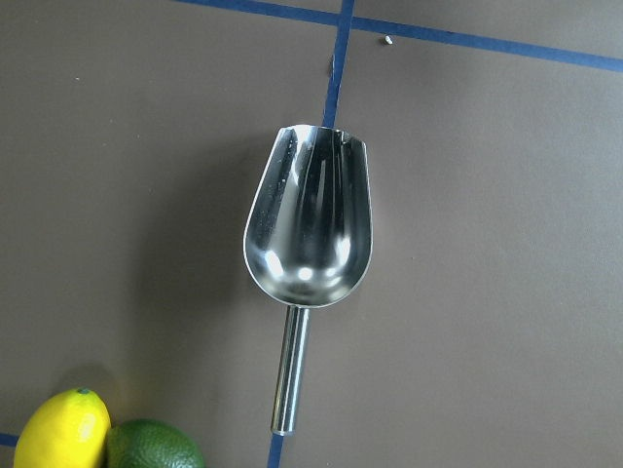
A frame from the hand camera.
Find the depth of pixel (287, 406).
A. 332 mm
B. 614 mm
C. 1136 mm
A
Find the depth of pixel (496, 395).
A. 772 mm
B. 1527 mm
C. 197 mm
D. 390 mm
D
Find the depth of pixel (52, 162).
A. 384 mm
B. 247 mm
A
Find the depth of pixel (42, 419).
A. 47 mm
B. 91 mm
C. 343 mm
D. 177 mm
C
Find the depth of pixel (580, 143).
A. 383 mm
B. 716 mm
A
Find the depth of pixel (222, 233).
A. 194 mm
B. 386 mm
B
